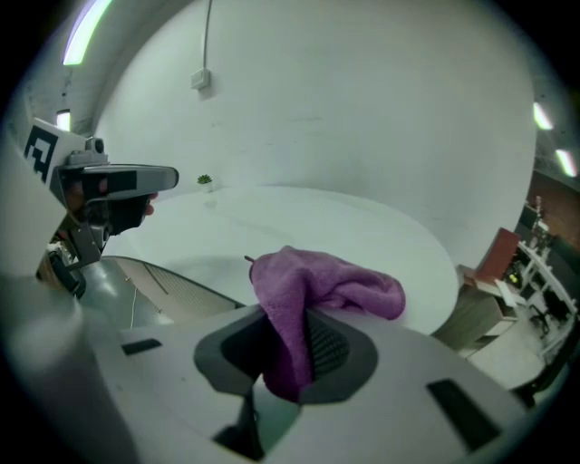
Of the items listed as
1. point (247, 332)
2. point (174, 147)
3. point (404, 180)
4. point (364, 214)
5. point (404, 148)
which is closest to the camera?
point (247, 332)

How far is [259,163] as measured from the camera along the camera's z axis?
1.841ft

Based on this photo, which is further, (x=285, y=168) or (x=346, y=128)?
(x=285, y=168)

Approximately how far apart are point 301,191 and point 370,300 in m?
0.452

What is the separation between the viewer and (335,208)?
13.67 inches

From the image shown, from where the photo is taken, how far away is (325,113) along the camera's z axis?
402mm

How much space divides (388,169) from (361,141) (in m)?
0.152

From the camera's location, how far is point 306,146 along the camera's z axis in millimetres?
482

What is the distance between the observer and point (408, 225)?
26.1 cm

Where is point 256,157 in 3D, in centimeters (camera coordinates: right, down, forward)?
(-15.4, -33.8, 55.0)

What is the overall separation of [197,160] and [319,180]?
67.0 cm

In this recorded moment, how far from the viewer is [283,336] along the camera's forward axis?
76 millimetres

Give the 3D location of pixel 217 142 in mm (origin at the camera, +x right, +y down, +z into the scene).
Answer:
(-360, -443, 549)

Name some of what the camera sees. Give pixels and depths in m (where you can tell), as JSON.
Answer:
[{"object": "tabletop", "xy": [345, 226]}, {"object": "cloth", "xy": [316, 285], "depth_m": 0.098}]

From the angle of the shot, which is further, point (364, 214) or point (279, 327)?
point (364, 214)

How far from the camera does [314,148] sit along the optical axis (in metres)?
0.479

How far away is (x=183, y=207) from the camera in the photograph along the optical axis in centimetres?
46.2

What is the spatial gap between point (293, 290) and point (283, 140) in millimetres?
576
